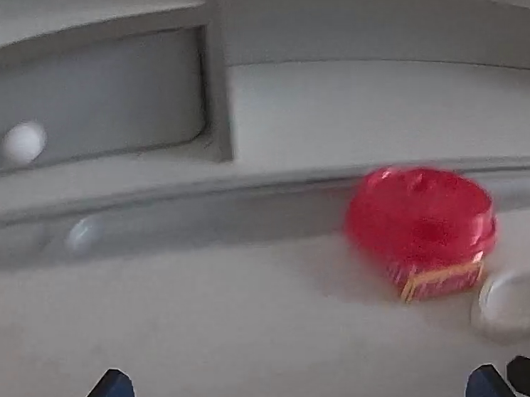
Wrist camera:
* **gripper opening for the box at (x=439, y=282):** 3 in.
